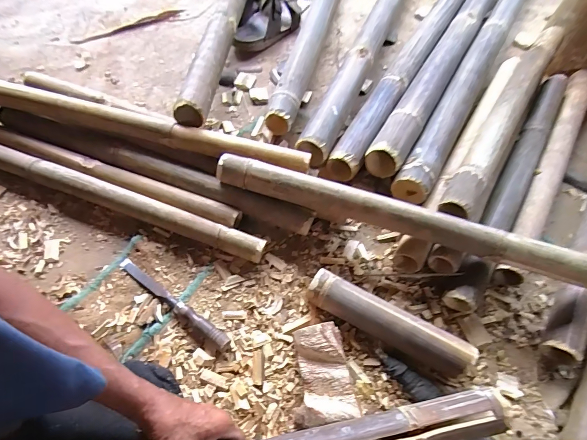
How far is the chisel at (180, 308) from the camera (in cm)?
56.1
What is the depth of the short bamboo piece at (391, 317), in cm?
54.4
